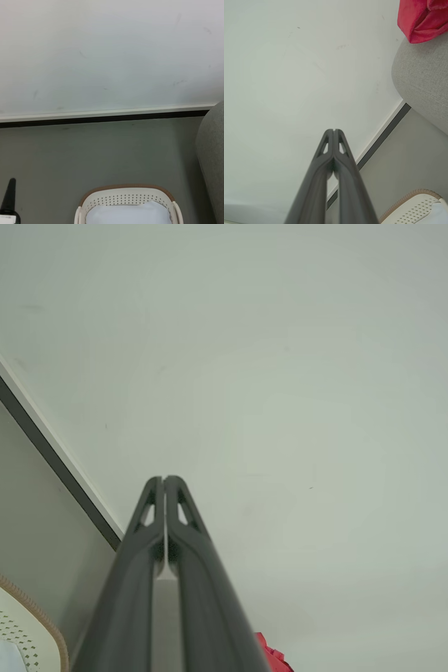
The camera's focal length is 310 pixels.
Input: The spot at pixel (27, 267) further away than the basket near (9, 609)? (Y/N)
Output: Y
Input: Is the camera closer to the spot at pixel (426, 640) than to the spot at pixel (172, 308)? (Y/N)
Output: N
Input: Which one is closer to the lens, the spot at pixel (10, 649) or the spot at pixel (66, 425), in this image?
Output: spot at pixel (10, 649)
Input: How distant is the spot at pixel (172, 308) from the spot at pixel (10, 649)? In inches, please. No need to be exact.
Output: 25
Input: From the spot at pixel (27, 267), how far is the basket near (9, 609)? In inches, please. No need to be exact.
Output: 23
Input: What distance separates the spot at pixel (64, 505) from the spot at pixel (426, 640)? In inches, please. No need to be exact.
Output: 55
